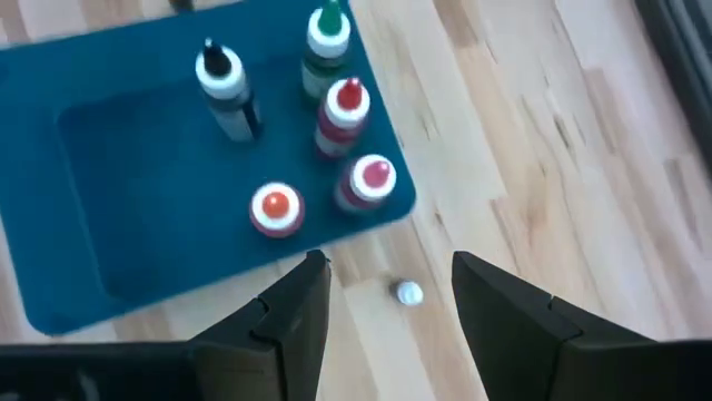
> If the robot clears objects from right to left in the image, which does it pick first, the small white cap at <408, 291> or the small bottle at <218, 65>? Format: JSON
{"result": "the small white cap"}
> To get the blue tray at <129, 183> more centred, should the arm rotate the camera a bit right? Format: JSON
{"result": "no"}
> If the small bottle at <218, 65> is the target, which direction of camera turn would worsen the aim, right or left? Format: JSON
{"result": "right"}
